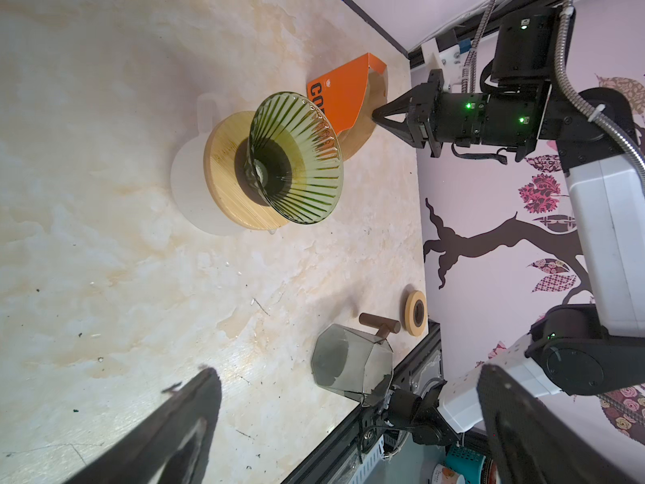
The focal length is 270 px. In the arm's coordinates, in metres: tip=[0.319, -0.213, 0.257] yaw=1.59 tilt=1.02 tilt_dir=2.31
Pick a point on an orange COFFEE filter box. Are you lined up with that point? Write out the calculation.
Orange COFFEE filter box: pixel (348, 93)
Where the gripper would land, going straight down: (138, 314)
Gap right in the picture ≈ 0.199 m
Gap up in the picture ≈ 0.266 m
Picture right, in the arm's axes = (cos(yaw), sin(yaw)) = (cos(1.59), sin(1.59)) = (-0.019, 1.000)
Picture up, in the arm's axes = (-sin(yaw), cos(yaw)) = (-1.000, -0.019)
Move = gap right · picture right + gap up · picture up = 0.199 · (-0.019, 1.000) + 0.266 · (-1.000, -0.019) = (-0.270, 0.194) m
New position = tip + move = (0.319, -0.213) + (-0.270, 0.194) = (0.049, -0.019) m
Length of the move = √((-0.270)² + 0.194²) = 0.332 m
Lined up (within 0.02 m)? 0.332 ≥ 0.02, so no
